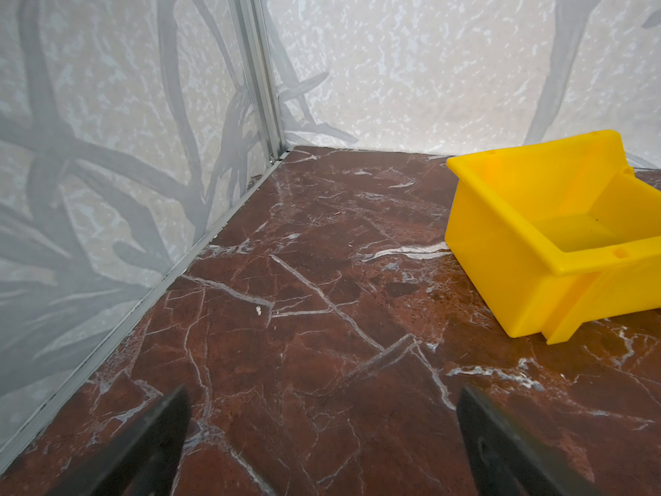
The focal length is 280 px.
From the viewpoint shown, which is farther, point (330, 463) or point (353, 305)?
point (353, 305)

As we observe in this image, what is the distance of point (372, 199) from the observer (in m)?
0.335

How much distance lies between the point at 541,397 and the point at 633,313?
107 mm

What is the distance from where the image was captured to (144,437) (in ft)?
0.235

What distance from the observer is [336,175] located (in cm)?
38.1

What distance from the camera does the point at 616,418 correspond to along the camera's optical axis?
164 mm

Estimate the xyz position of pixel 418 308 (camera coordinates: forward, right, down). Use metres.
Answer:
(0.226, 0.071, 0.045)

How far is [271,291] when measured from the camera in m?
0.249

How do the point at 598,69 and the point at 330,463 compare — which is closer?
the point at 330,463

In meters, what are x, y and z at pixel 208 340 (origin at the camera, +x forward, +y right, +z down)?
(0.219, -0.098, 0.069)

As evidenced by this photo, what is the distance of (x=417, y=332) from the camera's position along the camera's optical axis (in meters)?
0.211

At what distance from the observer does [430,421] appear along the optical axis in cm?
16.9

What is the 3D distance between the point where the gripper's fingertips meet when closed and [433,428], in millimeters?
109

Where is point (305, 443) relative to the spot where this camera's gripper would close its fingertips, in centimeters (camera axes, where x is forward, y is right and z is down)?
(7.2, -1.2, 5.9)

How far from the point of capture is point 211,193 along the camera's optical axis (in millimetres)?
396

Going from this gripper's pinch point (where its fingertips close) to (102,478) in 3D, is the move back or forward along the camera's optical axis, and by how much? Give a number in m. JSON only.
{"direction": "back", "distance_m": 0.035}

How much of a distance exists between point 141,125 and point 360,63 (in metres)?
0.290

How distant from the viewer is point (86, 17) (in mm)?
229

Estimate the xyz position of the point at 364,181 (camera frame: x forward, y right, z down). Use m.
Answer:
(0.364, 0.043, -0.081)

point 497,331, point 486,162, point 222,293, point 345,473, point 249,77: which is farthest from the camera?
point 249,77

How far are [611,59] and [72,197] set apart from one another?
56.6 centimetres

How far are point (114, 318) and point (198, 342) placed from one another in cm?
14.3

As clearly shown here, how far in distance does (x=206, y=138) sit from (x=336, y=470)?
374 mm

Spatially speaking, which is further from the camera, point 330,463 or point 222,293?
point 222,293

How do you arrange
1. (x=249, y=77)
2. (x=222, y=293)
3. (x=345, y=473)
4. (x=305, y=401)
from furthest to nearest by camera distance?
(x=249, y=77) > (x=222, y=293) > (x=305, y=401) > (x=345, y=473)

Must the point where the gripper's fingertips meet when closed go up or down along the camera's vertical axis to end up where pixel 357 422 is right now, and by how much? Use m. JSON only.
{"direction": "down", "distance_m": 0.050}

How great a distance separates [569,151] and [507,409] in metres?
0.203
